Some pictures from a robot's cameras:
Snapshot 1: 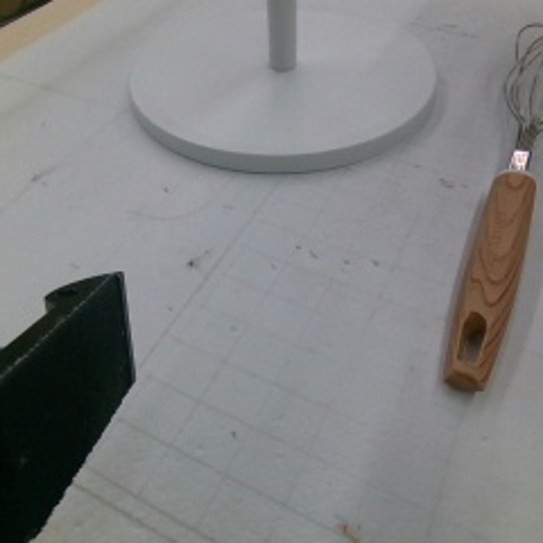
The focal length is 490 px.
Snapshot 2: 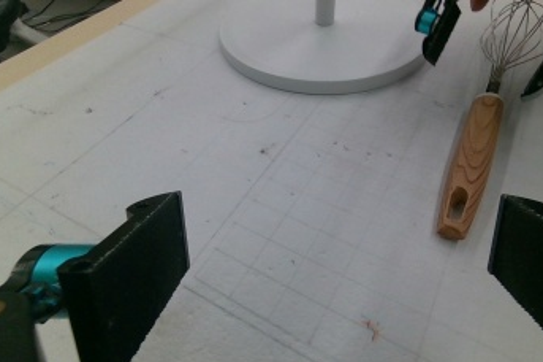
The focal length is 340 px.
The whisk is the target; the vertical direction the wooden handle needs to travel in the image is up.
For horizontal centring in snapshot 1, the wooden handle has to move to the left.
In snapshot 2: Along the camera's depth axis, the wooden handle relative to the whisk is closer.
